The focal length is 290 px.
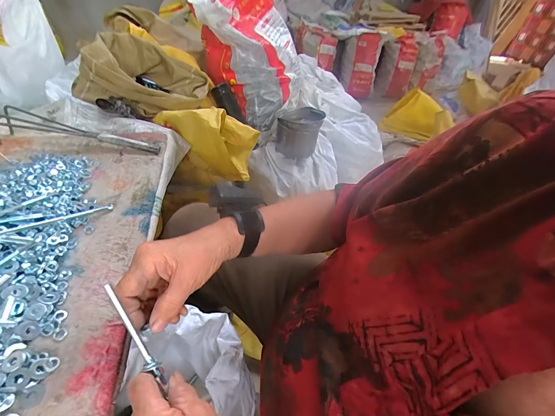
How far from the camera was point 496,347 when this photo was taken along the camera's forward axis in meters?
0.155

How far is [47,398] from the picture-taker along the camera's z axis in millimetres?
273

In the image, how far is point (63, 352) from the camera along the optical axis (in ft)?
0.999

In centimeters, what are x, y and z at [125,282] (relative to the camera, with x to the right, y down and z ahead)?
(-14.6, 7.1, 27.4)

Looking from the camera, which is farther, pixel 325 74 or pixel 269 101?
pixel 325 74

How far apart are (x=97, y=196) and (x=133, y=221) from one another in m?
0.097

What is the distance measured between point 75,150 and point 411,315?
24.95 inches

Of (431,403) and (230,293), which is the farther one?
(230,293)

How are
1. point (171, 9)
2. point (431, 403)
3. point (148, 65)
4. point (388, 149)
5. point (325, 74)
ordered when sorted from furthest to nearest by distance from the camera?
point (171, 9), point (388, 149), point (325, 74), point (148, 65), point (431, 403)

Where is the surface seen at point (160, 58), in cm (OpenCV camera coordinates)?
(-31.3, -40.0, 76.9)

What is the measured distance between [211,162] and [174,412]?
0.550 meters

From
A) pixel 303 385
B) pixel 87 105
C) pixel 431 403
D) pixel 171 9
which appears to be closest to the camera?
pixel 431 403

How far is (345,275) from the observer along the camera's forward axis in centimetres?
25.8

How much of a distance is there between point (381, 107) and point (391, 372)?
9.252 ft

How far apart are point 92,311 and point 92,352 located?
0.051m

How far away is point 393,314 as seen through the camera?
217 mm

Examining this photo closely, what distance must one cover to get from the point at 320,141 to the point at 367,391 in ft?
2.840

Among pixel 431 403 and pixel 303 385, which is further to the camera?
pixel 303 385

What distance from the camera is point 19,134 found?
58.4cm

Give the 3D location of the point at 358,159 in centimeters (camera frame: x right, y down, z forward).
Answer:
(32.3, -19.4, 114.6)

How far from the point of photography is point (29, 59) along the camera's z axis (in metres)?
0.931

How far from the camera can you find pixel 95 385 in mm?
279

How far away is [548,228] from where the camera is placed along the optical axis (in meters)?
0.162
